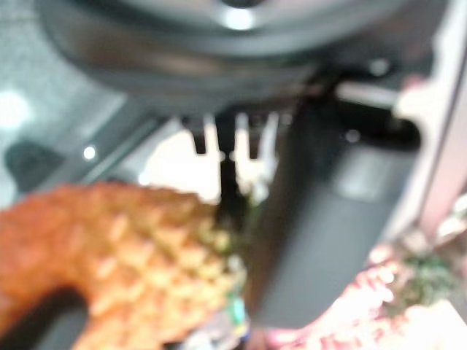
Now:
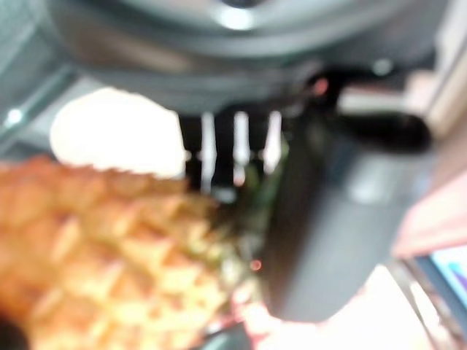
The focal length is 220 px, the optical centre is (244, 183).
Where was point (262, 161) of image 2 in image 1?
hidden
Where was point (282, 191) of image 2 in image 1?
on the gripper
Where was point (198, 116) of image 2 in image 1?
on the gripper
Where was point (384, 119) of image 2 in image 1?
on the gripper
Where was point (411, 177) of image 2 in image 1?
on the gripper
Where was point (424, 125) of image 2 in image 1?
on the gripper
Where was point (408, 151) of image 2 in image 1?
on the gripper
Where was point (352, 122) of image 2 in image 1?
on the gripper
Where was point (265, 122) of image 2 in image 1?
on the gripper
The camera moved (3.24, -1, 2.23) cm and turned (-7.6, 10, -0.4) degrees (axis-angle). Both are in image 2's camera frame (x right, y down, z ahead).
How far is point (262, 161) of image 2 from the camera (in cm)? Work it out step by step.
Same point in image 1: hidden, so can't triangulate
Depth ≈ 12.2 cm
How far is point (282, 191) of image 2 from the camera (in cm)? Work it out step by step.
Same point in image 1: it moves with the camera, so can't triangulate
Depth ≈ 6.8 cm
